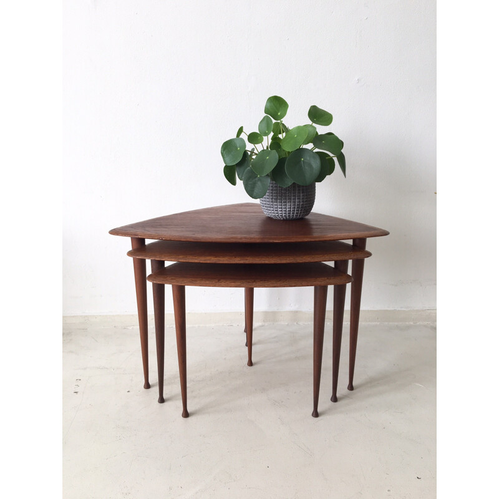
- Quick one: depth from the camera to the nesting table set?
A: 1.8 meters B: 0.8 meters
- A: 1.8 meters
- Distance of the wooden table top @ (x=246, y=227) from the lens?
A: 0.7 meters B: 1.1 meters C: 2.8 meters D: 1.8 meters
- D: 1.8 meters
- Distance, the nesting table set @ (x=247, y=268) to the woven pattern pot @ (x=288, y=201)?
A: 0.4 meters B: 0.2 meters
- B: 0.2 meters
